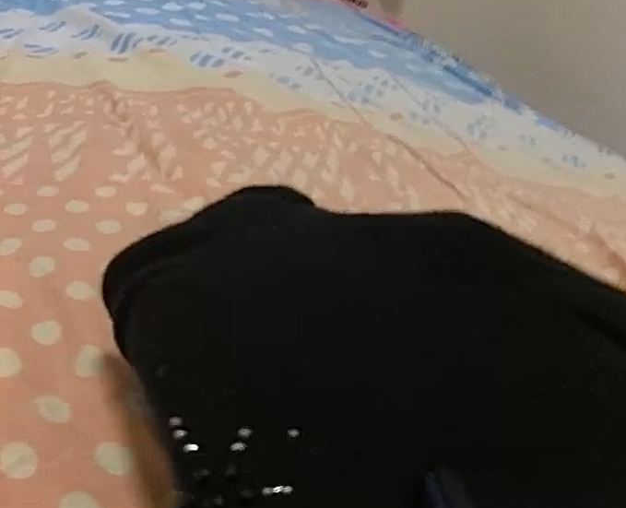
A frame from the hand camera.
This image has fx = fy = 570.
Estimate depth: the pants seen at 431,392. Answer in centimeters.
11.7

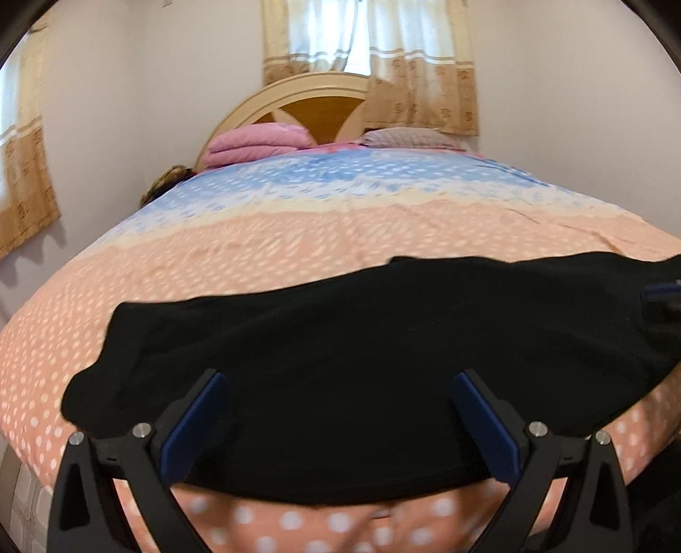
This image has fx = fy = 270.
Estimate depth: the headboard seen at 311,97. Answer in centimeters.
153.1

